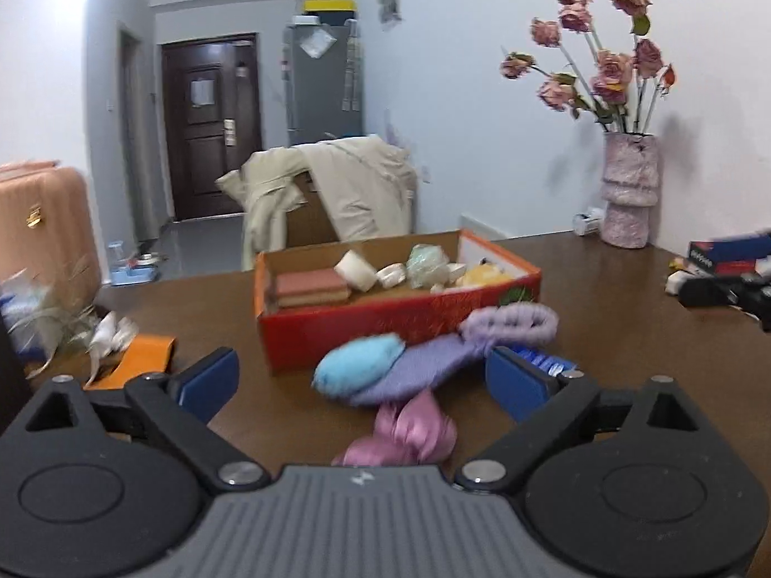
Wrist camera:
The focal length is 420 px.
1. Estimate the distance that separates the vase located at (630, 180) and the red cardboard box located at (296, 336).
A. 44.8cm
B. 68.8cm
B
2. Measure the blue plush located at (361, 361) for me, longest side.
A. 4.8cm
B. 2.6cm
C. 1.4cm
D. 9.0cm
D
